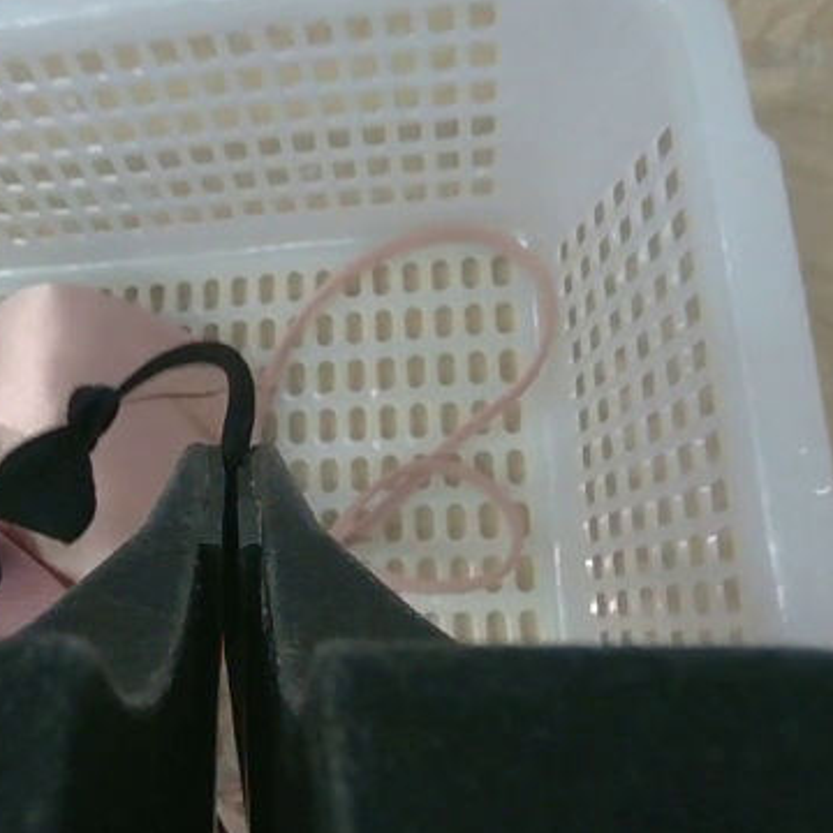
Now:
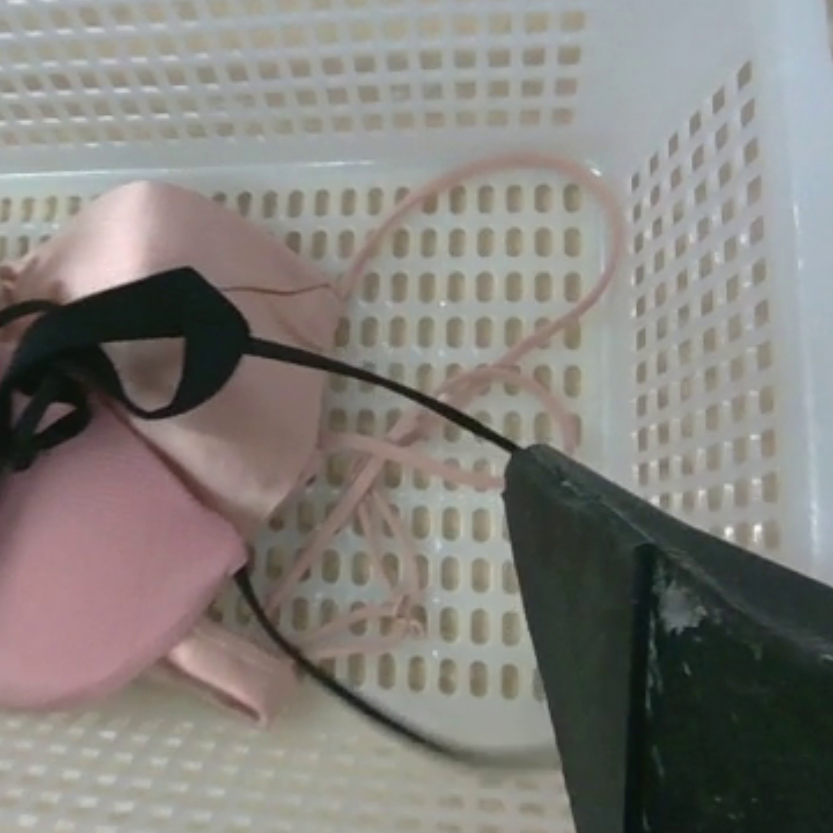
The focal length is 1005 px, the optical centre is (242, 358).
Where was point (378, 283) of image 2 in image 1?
[303, 374]
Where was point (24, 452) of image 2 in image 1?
out of view
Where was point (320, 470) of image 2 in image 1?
hidden
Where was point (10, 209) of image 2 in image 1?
out of view
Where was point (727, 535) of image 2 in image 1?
[691, 643]
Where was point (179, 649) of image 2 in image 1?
hidden
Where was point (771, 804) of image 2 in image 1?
on the gripper
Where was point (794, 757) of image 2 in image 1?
on the gripper
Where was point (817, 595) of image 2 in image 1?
on the gripper
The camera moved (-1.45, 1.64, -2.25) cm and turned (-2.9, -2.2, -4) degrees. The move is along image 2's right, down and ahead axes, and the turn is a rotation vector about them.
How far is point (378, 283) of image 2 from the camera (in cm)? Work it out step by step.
Match in image 1: (303, 374)
Lens distortion: small
Corrected for the turn = (303, 374) rotated by (2.9, 2.2, 4) degrees = (342, 329)
Parallax in y = 329 - 283 = 46 px
Pixels from centre = 329 - 358 = -29 px
Depth = (focal length * move down - pixels from centre * move ahead) / parallax = (1005 * 1.64 - (-29) * (-2.25)) / 46 = (1648.2 - 65.25) / 46 = 1582.95 / 46 = 34.4 cm
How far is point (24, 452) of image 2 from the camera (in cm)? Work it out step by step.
Match in image 1: out of view, so can't triangulate
Depth by eye ~ 27.3 cm
